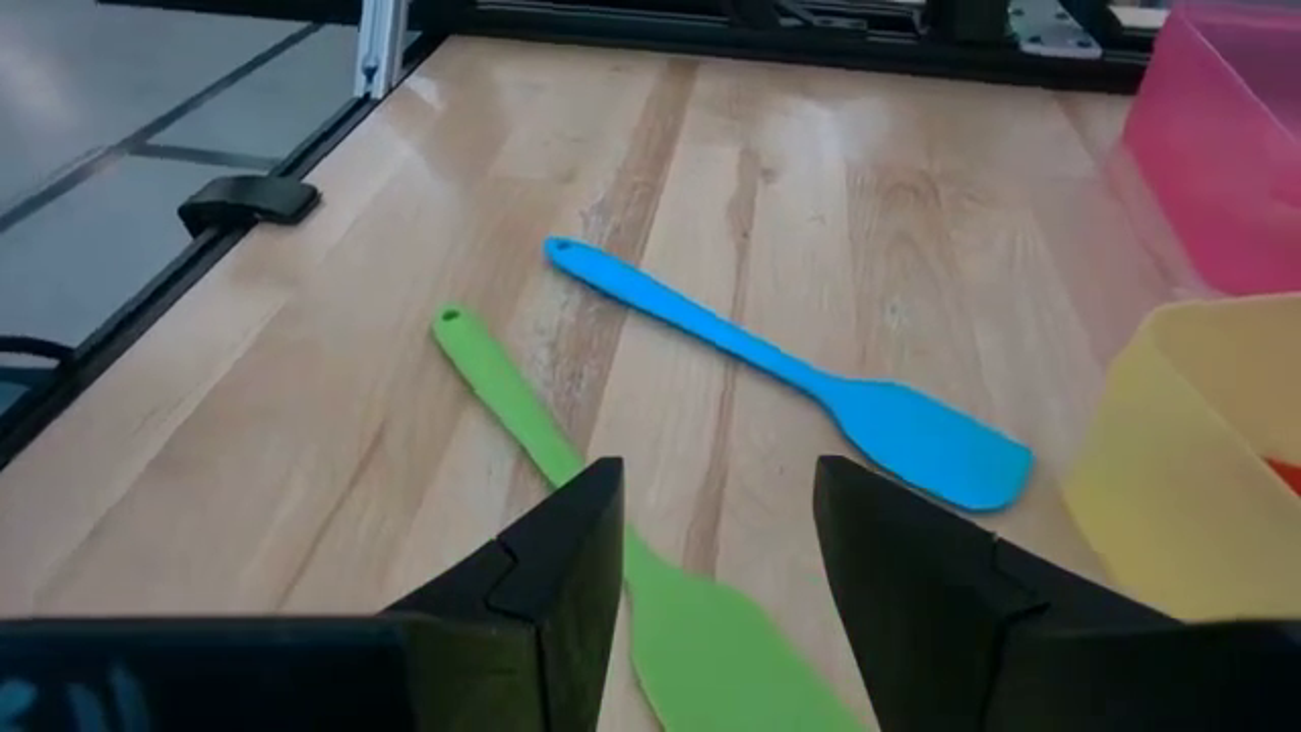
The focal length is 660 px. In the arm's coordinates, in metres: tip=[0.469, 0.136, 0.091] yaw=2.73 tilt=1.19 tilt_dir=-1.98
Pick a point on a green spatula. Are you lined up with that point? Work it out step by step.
Green spatula: pixel (533, 436)
Going straight down, the gripper lands at: (694, 695)
Error right in the image ≈ -0.051 m
Error up in the image ≈ 0.081 m
Image right, in the arm's axes = (cos(yaw), sin(yaw)) = (cos(2.73), sin(2.73)) = (-0.916, 0.400)
Image up, in the arm's axes = (-sin(yaw), cos(yaw)) = (-0.400, -0.916)
Move = error right * image right + error up * image up = -0.051 * (-0.916, 0.400) + 0.081 * (-0.400, -0.916) = (0.014, -0.095) m
Goal = tip + move = (0.469, 0.136) + (0.014, -0.095) = (0.483, 0.041) m
Distance to move = sqrt(0.014^2 + (-0.095)^2) = 0.096 m
Lined up (within 0.02 m)? 0.096 >= 0.02, so no
